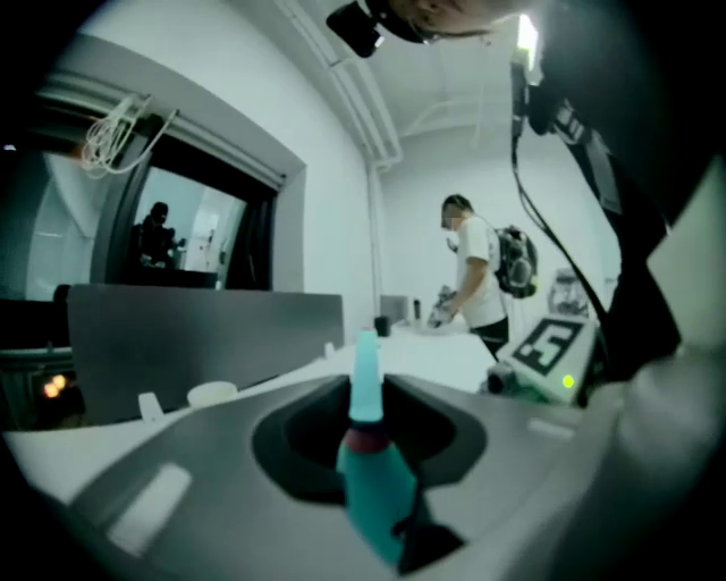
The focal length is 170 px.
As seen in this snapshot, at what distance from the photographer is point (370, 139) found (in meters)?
1.692

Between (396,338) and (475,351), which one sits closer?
(475,351)

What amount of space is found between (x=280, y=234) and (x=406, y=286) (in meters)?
1.564

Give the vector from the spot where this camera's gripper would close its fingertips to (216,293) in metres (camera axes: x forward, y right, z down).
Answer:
(0.189, -0.327, -0.048)

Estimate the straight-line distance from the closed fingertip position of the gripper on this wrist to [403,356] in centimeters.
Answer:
55.2

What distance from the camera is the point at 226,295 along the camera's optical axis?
1.047 feet

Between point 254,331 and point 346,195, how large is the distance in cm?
131.7

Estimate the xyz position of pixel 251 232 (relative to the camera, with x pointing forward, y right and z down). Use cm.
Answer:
(88.8, -68.3, -35.3)

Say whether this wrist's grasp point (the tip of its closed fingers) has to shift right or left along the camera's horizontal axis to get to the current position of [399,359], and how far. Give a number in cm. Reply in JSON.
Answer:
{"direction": "right", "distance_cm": 11.7}

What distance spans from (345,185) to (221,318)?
1.406 m

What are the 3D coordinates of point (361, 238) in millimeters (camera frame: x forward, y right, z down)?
(1571, -35, -490)

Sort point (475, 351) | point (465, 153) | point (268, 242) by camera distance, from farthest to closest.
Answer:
point (465, 153), point (268, 242), point (475, 351)

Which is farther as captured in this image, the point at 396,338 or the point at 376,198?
the point at 376,198

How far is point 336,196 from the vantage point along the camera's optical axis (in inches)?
45.78

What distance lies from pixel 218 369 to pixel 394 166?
9.216ft

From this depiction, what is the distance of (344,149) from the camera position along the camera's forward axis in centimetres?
134.6

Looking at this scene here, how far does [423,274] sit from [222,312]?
1.972 m

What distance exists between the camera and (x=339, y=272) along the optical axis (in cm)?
113.0

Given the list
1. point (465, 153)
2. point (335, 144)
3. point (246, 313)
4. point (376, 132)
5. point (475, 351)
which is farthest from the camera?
point (465, 153)

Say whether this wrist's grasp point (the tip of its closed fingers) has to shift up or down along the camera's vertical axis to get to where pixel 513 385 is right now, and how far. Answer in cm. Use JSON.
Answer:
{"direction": "down", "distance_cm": 2.9}

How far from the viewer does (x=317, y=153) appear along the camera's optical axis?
3.089 ft

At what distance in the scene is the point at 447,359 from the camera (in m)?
0.530

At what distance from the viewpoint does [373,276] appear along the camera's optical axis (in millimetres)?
1788

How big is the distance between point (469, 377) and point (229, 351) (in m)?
0.586

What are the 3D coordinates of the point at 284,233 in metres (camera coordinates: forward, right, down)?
(0.865, -0.445, -0.318)

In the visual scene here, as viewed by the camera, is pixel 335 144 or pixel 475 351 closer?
pixel 475 351

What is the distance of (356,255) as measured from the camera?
56.66 inches
